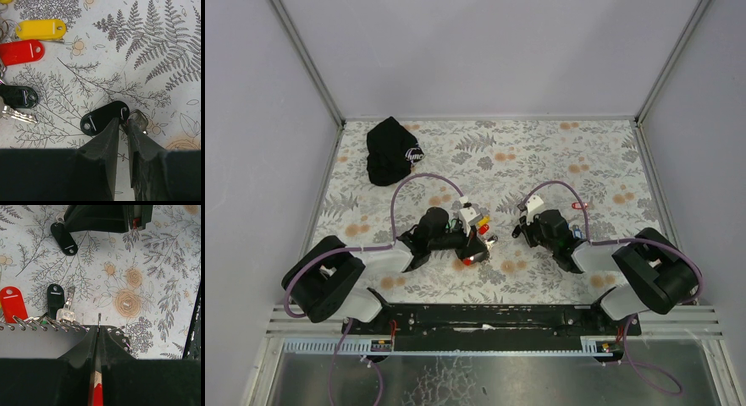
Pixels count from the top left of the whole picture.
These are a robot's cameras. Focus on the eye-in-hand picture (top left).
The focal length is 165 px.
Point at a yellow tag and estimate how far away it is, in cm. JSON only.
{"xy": [40, 29], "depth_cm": 16.3}
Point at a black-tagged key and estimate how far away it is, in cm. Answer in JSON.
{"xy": [11, 96], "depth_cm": 15.0}
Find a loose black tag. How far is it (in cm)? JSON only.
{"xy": [103, 118], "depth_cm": 15.1}
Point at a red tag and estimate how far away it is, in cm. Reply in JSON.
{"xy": [19, 52], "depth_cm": 15.9}
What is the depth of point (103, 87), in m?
0.161
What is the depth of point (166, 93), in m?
0.162
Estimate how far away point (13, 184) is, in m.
0.030
